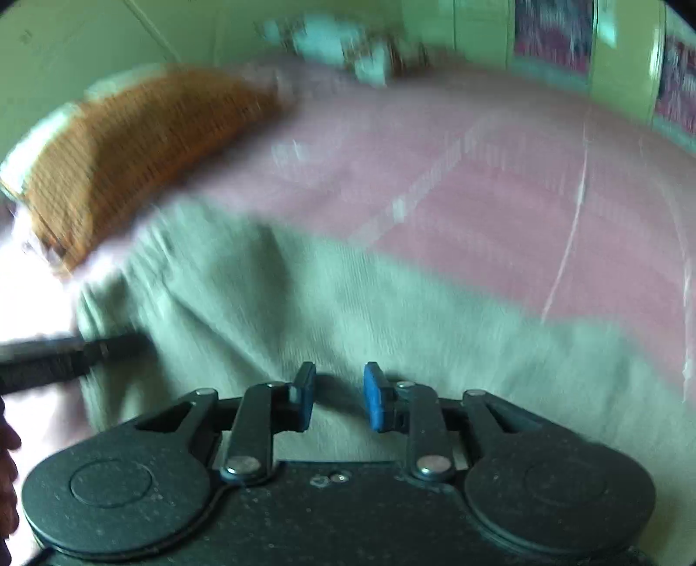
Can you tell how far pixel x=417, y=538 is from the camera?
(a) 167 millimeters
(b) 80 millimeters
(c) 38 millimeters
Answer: c
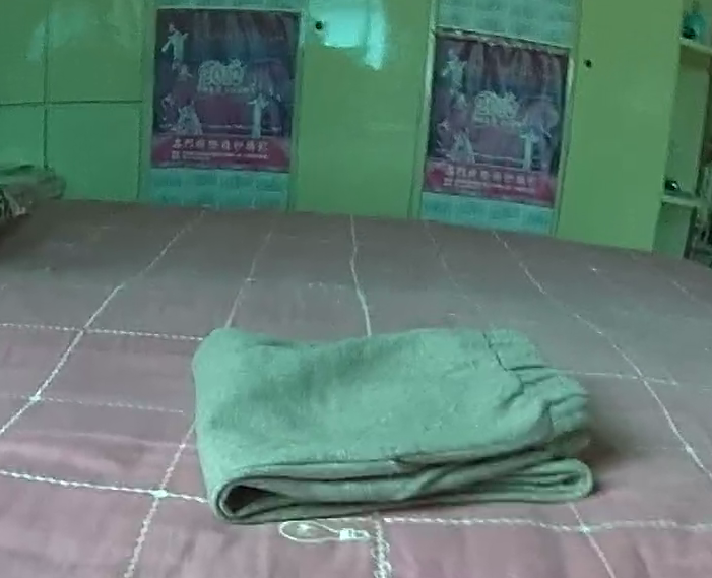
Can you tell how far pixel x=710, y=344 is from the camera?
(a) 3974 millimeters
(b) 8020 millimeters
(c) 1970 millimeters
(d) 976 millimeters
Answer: d
